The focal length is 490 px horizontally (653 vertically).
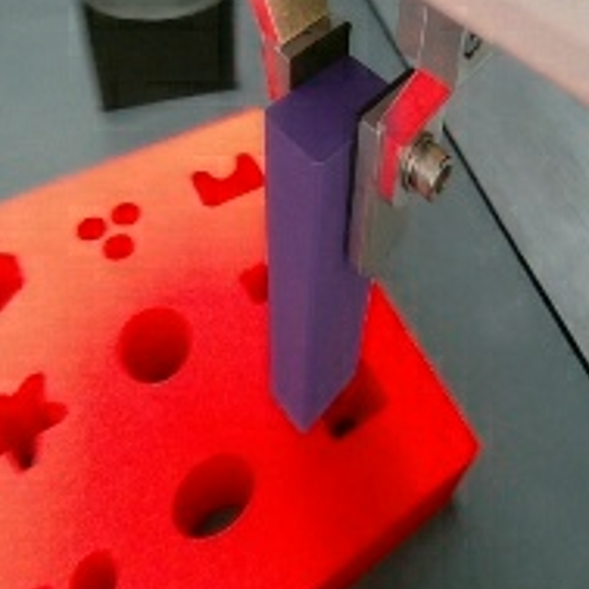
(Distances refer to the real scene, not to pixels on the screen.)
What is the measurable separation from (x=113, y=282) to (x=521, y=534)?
0.25 metres

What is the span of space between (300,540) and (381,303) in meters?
0.11

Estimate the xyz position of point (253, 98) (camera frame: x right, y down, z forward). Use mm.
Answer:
(-36, -132, 441)

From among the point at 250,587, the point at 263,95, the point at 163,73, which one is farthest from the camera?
the point at 263,95

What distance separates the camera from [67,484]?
21.1cm

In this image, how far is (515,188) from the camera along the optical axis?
1.236 ft

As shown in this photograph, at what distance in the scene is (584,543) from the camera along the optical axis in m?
0.26

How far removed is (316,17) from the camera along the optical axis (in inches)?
5.15

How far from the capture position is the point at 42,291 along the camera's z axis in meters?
0.26

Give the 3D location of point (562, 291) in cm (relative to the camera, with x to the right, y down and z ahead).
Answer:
(18.9, -0.2, 33.6)

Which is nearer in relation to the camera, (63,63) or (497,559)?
(497,559)

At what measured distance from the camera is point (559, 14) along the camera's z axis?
63mm

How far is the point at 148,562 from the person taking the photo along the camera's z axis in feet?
0.65

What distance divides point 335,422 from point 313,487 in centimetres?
5.1

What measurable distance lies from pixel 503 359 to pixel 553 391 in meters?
0.03

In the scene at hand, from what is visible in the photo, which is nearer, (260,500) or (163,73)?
(260,500)

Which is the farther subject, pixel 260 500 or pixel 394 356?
pixel 394 356

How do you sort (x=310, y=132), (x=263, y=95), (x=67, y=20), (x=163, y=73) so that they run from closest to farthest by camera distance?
(x=310, y=132) → (x=163, y=73) → (x=263, y=95) → (x=67, y=20)

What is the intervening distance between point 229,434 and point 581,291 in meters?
0.26

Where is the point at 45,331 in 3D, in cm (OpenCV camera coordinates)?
(-12.5, 1.4, 24.8)

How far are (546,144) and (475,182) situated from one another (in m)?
0.06

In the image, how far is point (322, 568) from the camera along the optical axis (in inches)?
7.95

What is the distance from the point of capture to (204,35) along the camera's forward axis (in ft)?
1.33
